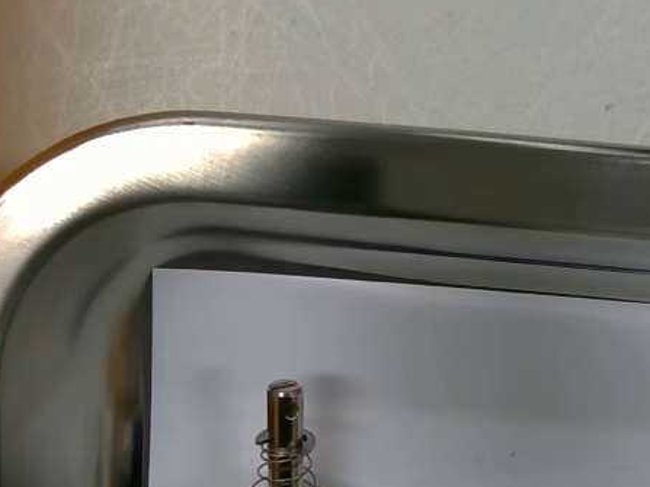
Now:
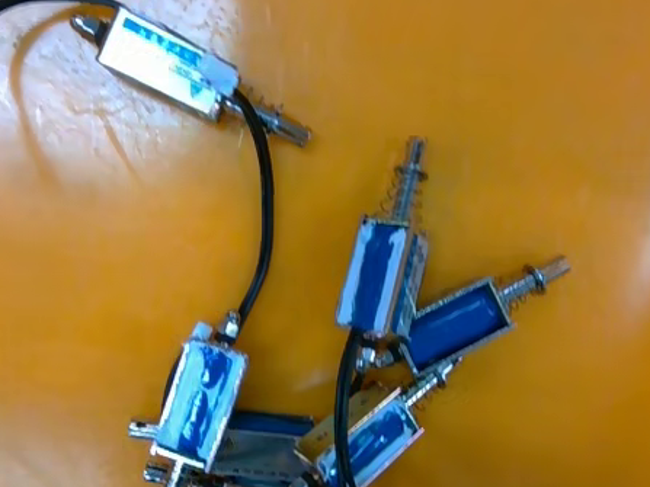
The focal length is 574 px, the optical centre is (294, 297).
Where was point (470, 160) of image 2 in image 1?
out of view
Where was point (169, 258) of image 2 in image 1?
out of view
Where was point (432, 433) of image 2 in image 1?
out of view
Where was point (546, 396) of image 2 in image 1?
out of view
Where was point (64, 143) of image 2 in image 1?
out of view
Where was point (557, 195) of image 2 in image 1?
out of view
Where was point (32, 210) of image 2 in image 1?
out of view
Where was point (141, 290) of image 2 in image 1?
out of view
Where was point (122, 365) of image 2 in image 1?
out of view
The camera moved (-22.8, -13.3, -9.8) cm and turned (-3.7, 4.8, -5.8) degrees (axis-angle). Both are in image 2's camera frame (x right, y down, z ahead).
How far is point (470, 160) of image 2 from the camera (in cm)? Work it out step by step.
In image 1: out of view, so can't triangulate
Depth by eye ≈ 15.5 cm
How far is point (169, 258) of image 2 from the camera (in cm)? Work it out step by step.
In image 1: out of view, so can't triangulate
Depth by eye ≈ 15.4 cm
